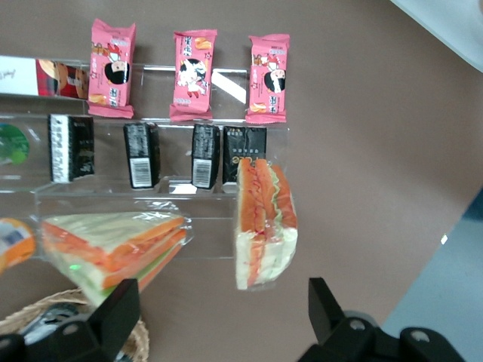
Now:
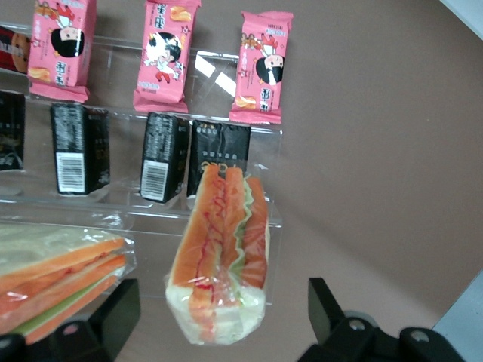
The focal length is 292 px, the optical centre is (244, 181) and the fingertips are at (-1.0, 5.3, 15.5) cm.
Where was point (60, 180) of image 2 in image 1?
[134, 179]
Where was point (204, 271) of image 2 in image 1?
[258, 223]
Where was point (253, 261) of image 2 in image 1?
[287, 215]
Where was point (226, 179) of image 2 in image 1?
[256, 168]
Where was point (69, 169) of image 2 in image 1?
[139, 170]
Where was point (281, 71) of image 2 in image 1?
[284, 81]
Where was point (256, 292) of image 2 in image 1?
[293, 231]
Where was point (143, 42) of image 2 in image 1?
[176, 68]
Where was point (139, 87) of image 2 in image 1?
[175, 103]
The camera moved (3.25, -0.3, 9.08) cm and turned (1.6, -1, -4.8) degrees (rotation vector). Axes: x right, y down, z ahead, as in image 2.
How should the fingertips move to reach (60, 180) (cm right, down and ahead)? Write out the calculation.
Match in image 1: (134, 179)
Lens distortion: small
With the camera's turn undone = (134, 179) rotated by (-1.6, 1, 4.8) degrees = (140, 178)
Disparity in x = 140 − 60 = 80 px
Pixels from centre = 140 − 244 = -104 px
Depth = (focal length × move right − pixels from centre × move ahead) / disparity = (292 × 3.25 − (-104) × 9.08) / 80 = (949 − (-944.32)) / 80 = 1893.32 / 80 = 23.7 cm
Right of the camera ≈ -15.2 cm
Down from the camera ≈ -0.1 cm
Offset = (right, down, depth) − fingertips = (-15.2, -0.1, 23.7) − (-1.0, 5.3, 15.5) = (-14.2, -5.4, 8.2) cm
Would the fingertips close on that exact spot? no
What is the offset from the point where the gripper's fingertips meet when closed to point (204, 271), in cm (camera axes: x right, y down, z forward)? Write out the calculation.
Match in image 1: (258, 223)
Lens distortion: small
With the camera's turn undone = (258, 223) rotated by (-1.6, 1, 4.8) degrees = (259, 233)
Disparity in x = 259 − 204 = 55 px
Pixels from centre = 259 − 244 = 15 px
Depth = (focal length × move right − pixels from centre × move ahead) / disparity = (292 × 3.25 − 15 × 9.08) / 55 = (949 − 136.2) / 55 = 812.8 / 55 = 14.8 cm
Right of the camera = (x − centre x) × depth / focal length = (204 − 244) × 14.8 / 292 = -2.0 cm
Down from the camera = (y − centre y) × depth / focal length = (271 − 181) × 14.8 / 292 = 4.6 cm
Offset = (right, down, depth) − fingertips = (-2.0, 4.6, 14.8) − (-1.0, 5.3, 15.5) = (-1.0, -0.7, -0.7) cm
Would the fingertips close on that exact spot? yes
